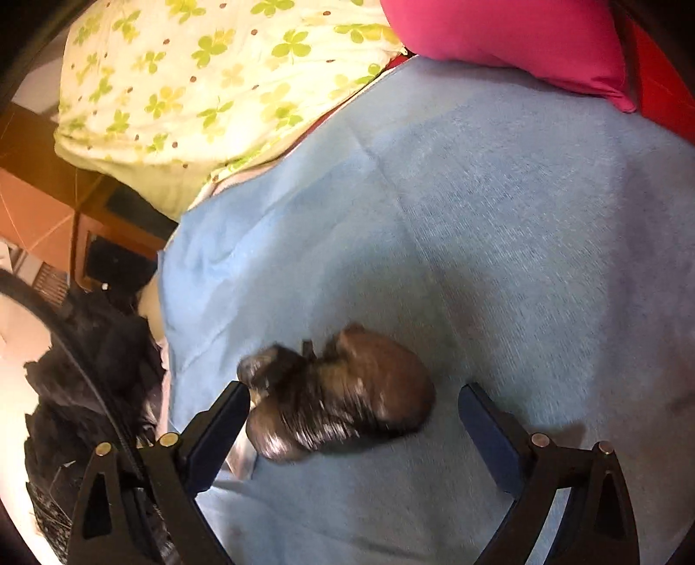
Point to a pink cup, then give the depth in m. I can't tell, because I don't see any pink cup.
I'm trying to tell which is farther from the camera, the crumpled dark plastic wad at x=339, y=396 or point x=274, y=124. point x=274, y=124
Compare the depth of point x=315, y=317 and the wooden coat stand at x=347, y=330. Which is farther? I don't see a wooden coat stand.
